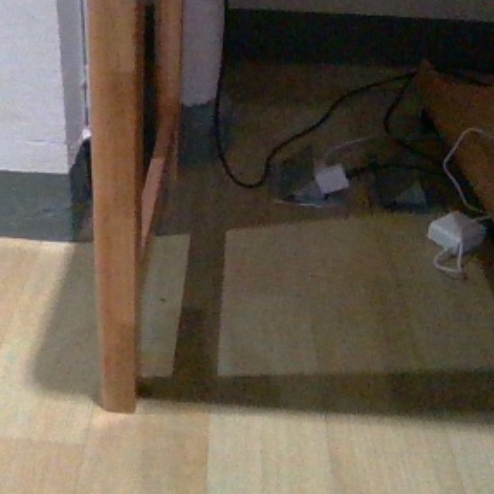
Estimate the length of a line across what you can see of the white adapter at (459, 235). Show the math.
Physical size ≈ 6.6 cm
Opposite edges: (434, 221), (478, 245)
Size in the image = √((478 − 434)² + (245 − 221)²) = 50 px
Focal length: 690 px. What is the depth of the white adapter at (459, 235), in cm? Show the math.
Depth = focal length × physical size / size in the image = 690 × 6.6 / 50 = 91.1 cm
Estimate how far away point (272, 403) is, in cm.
72.4
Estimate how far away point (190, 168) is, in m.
1.123
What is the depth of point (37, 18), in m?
0.800
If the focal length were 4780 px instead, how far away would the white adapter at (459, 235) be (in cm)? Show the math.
Depth = focal length × physical size / size in the image = 4780 × 6.6 / 50 = 631.0 cm
